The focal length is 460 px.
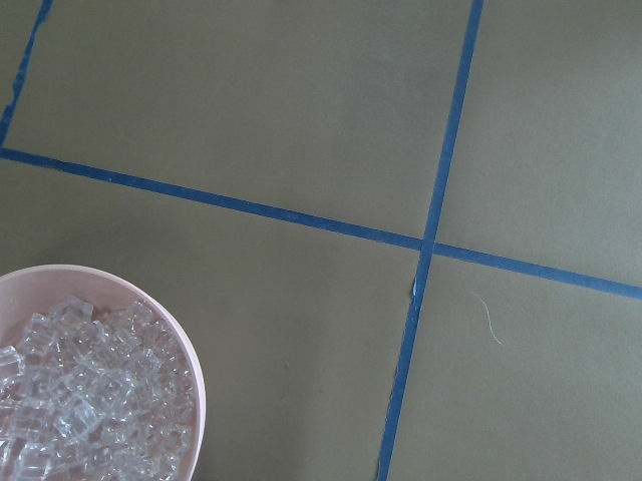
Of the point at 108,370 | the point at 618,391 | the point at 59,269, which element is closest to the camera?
the point at 59,269

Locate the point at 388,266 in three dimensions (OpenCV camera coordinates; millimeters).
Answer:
(57, 23, 400)

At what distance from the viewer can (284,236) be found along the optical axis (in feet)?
1.332

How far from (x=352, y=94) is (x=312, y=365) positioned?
24.3 cm

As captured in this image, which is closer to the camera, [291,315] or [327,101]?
[291,315]

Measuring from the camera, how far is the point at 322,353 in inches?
15.41

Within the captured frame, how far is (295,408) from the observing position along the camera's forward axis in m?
0.386

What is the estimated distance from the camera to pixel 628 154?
0.408 metres

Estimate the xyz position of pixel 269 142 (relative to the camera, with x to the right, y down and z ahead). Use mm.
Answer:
(-48, -87, 419)

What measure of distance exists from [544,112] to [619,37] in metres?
0.104

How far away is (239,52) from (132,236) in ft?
0.640

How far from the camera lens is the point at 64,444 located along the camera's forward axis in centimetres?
33.7

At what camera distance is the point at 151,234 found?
41.0 centimetres

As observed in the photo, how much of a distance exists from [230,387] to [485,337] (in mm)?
218

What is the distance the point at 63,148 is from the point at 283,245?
0.221 m

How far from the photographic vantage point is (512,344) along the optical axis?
38.8 cm

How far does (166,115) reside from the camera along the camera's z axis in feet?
1.394

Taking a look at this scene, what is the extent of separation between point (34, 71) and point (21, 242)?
162 millimetres

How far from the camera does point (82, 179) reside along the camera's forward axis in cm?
41.8

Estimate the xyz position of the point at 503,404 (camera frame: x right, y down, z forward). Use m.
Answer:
(0.149, 0.136, 0.382)

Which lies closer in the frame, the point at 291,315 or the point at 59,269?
the point at 59,269

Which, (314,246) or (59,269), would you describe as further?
(314,246)

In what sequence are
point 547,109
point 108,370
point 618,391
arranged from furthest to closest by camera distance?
point 547,109, point 618,391, point 108,370
